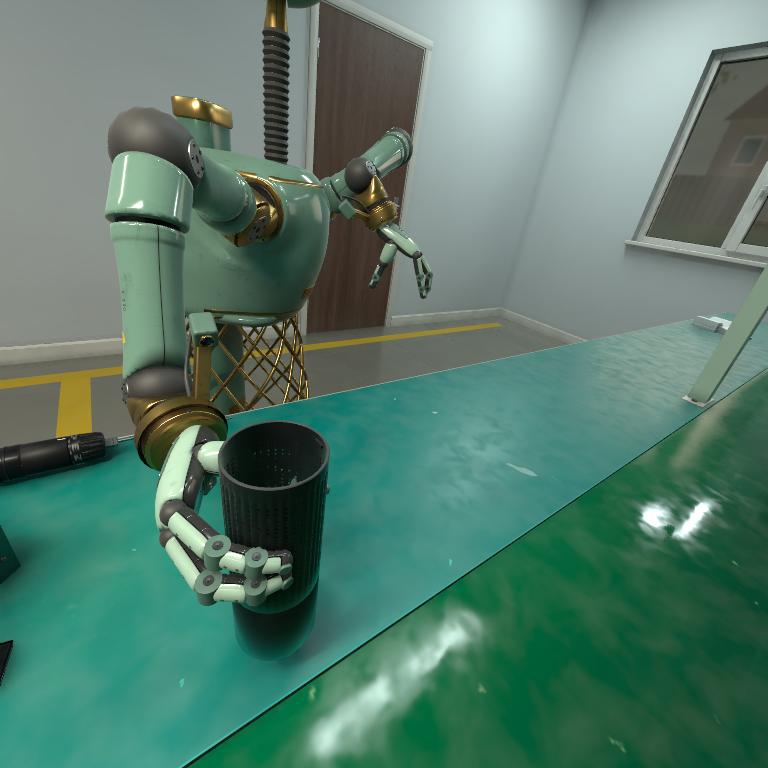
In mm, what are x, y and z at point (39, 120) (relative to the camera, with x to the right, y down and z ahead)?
(-1567, -1199, 1641)

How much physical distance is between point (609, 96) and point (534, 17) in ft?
2.920

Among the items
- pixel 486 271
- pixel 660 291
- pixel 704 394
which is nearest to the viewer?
pixel 704 394

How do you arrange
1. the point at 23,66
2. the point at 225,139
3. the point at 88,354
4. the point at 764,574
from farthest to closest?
the point at 88,354 > the point at 23,66 > the point at 225,139 > the point at 764,574

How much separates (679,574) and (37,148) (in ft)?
8.747

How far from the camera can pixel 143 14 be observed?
5.500 ft

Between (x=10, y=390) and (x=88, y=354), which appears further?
(x=88, y=354)

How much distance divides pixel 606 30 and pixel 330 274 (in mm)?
3106

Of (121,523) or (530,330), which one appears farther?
(530,330)

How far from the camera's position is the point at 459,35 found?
2.559 meters

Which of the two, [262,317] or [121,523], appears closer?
[121,523]

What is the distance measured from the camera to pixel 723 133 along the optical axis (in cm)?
379.0

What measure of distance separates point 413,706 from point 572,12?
4595 millimetres

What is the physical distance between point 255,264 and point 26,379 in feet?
6.612

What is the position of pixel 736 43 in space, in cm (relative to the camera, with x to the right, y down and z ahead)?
(239.3, -231.1, 244.8)

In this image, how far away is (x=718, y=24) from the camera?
250.0 cm

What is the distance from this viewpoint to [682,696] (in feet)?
0.997

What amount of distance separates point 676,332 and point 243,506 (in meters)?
1.857

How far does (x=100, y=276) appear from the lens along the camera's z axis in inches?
79.40

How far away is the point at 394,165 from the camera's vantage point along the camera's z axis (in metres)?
0.692

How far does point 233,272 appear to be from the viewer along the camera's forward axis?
25.87 inches

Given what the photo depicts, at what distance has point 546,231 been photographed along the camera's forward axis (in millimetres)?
3708

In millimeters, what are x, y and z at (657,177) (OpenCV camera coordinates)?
(2206, -1666, 2910)
